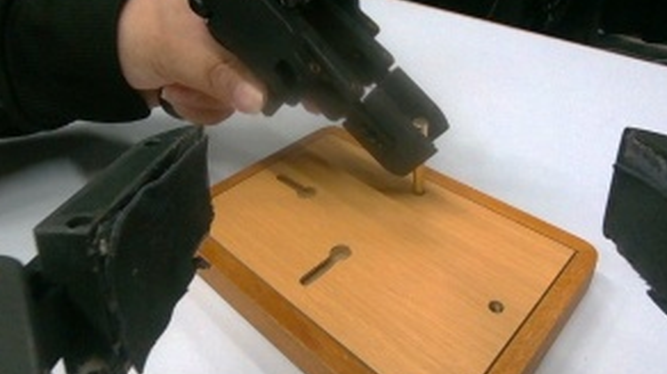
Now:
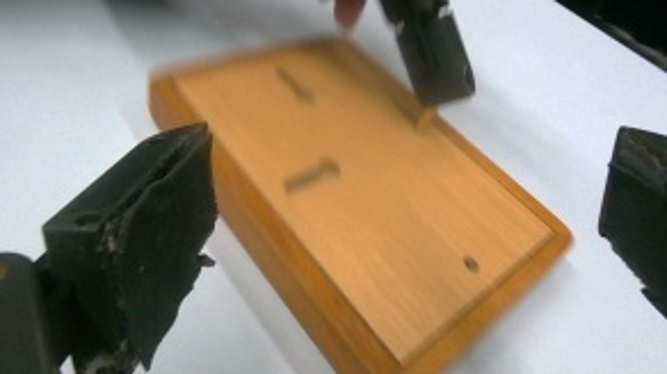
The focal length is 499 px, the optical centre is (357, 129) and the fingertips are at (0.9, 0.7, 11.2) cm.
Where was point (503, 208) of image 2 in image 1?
[518, 242]
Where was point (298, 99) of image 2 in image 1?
[299, 194]
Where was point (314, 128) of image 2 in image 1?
[318, 217]
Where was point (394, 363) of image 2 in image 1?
out of view
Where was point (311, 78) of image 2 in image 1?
[308, 173]
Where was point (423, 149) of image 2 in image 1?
[426, 207]
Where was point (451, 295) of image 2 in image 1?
[482, 344]
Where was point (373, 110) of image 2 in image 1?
[371, 185]
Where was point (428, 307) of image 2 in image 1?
[460, 362]
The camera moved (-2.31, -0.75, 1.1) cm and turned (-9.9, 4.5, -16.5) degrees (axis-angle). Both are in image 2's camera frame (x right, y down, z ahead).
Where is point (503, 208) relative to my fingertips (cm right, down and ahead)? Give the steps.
Match in image 1: (518, 242)
Lens distortion: small
Without the rotation = (518, 242) rotated by (9.9, -4.5, 16.5) degrees = (448, 187)
Shift in x = 448 - 503 = -55 px
Pixels from centre = 448 - 357 = 91 px
Depth = (focal length × move right - pixels from centre × move ahead) / shift = (499 × (-2.31) - 91 × 1.1) / (-55) = (-1152.69 - 100.1) / (-55) = -1252.79 / (-55) = 22.8 cm
Right of the camera = (x - centre x) × depth / focal length = (503 - 357) × 22.8 / 499 = 6.7 cm
Down from the camera = (y - centre y) × depth / focal length = (208 - 129) × 22.8 / 499 = 3.6 cm
Offset = (right, down, depth) - fingertips = (6.7, 3.6, 22.8) - (0.9, 0.7, 11.2) = (5.8, 2.9, 11.6) cm
Between the fingers? no
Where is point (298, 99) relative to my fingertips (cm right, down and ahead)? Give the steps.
Match in image 1: (299, 194)
Lens distortion: small
Without the rotation = (299, 194) rotated by (9.9, -4.5, 16.5) degrees = (256, 84)
Shift in x = 256 - 298 = -42 px
Pixels from centre = 256 - 357 = -101 px
Depth = (focal length × move right - pixels from centre × move ahead) / shift = (499 × (-2.31) - (-101) × 1.1) / (-42) = (-1152.69 - (-111.1)) / (-42) = -1041.59 / (-42) = 24.8 cm
Right of the camera = (x - centre x) × depth / focal length = (298 - 357) × 24.8 / 499 = -2.9 cm
Down from the camera = (y - centre y) × depth / focal length = (99 - 129) × 24.8 / 499 = -1.5 cm
Offset = (right, down, depth) - fingertips = (-2.9, -1.5, 24.8) - (0.9, 0.7, 11.2) = (-3.8, -2.2, 13.6) cm
Between the fingers? no
